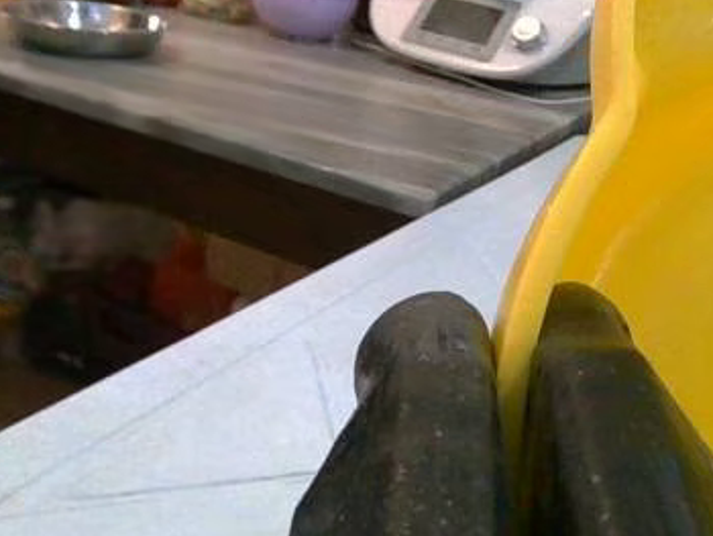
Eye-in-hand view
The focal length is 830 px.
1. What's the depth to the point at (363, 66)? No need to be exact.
93 centimetres
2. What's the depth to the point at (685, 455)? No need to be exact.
6 centimetres
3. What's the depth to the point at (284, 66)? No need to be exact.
88 centimetres
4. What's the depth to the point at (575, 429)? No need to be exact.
7 centimetres
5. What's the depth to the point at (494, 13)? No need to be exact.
89 centimetres
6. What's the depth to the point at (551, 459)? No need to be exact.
7 centimetres
